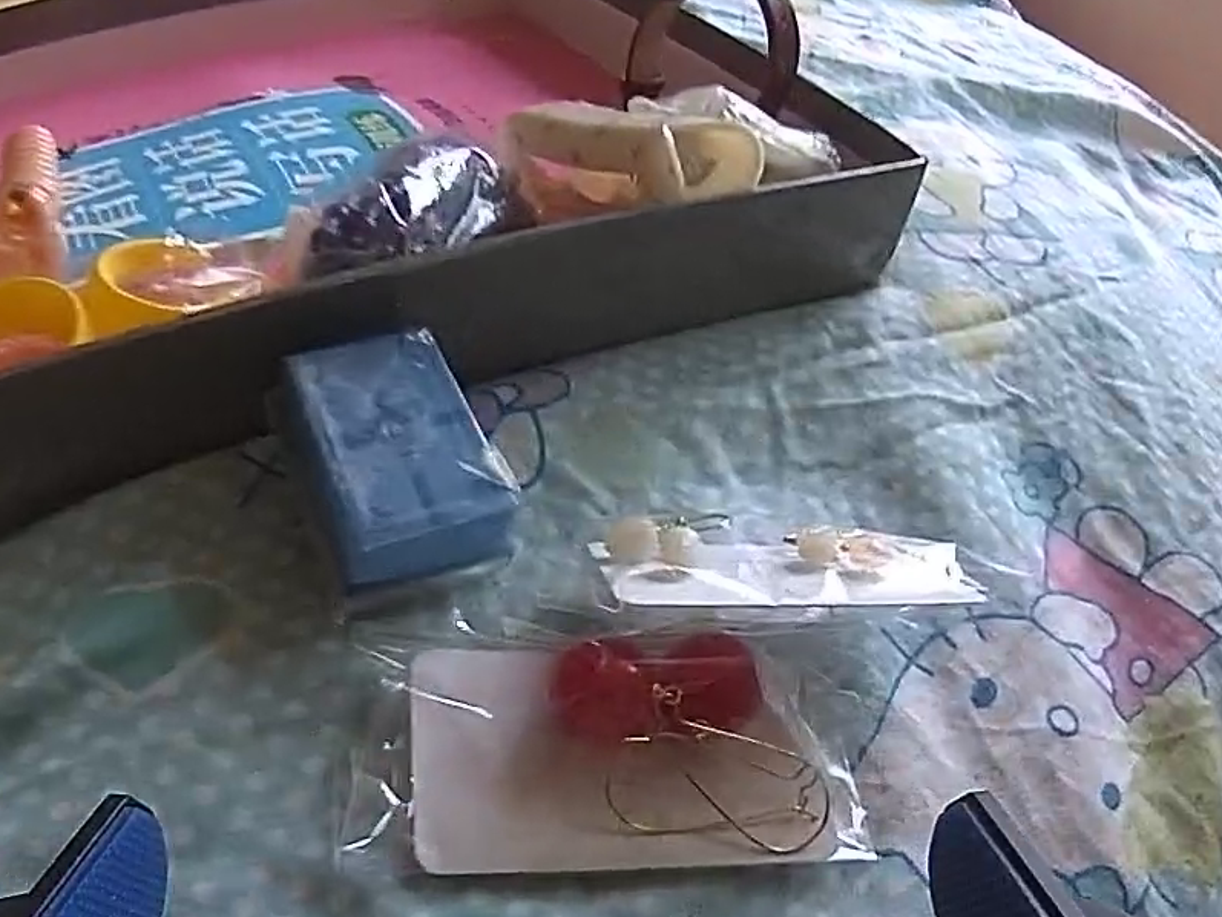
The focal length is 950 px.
- the earring packet - width: 37mm
- more distant of the box / the earring packet: the box
